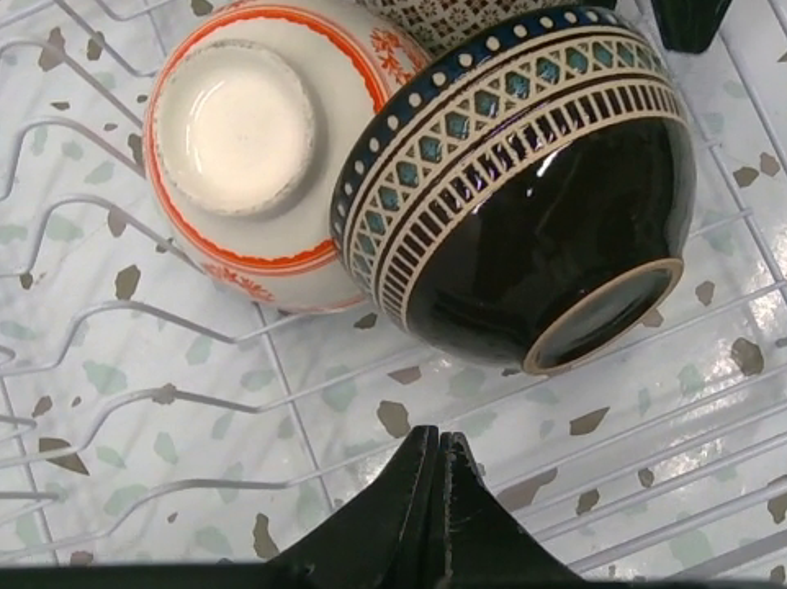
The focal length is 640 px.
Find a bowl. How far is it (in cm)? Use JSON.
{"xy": [514, 206], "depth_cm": 14.7}
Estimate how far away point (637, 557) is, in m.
0.255
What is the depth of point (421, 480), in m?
0.109
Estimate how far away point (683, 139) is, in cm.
16.5
